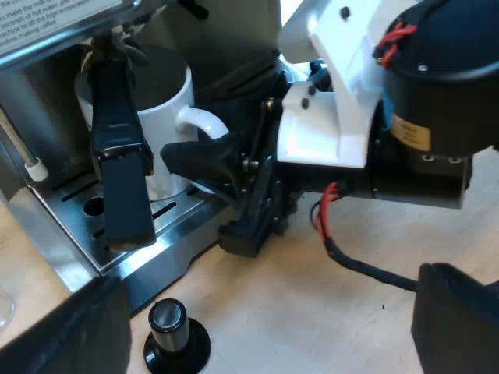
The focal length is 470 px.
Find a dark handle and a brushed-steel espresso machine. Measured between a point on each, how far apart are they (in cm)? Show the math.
Dark handle: at (122, 152), depth ≈ 22.5 cm
Brushed-steel espresso machine: at (51, 185), depth ≈ 38.9 cm
Offset in the image plane ≈ 10.4 cm
Depth offset = 38.9 - 22.5 = 16.4 cm
Straight-line distance = √(offset in the image plane² + depth offset²) = √(10.4² + 16.4²) = 19.4 cm
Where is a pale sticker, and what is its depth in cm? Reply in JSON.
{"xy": [415, 135], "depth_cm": 22.0}
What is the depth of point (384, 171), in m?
0.257
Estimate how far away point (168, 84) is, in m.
0.331
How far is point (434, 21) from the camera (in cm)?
20.1
